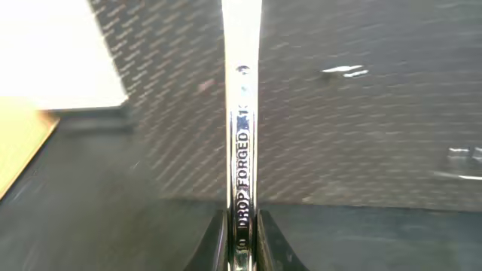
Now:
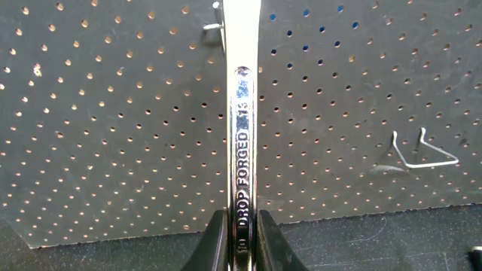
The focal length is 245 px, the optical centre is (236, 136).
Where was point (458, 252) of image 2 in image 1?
out of view
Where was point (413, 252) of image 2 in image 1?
[456, 242]
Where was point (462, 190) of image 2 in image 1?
out of view
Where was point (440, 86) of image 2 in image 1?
out of view
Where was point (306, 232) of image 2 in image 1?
[365, 215]
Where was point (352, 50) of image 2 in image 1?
[430, 88]
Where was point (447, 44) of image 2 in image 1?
out of view
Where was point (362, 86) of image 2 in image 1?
[433, 114]
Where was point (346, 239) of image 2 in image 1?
[398, 224]
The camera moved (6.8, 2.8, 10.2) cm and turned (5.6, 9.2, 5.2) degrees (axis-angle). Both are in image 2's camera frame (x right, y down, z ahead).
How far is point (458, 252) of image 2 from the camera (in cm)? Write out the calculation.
In image 1: out of view, so can't triangulate
Depth ≈ 25.9 cm
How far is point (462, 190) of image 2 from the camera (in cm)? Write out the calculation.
In image 1: out of view, so can't triangulate
Depth ≈ 28.0 cm
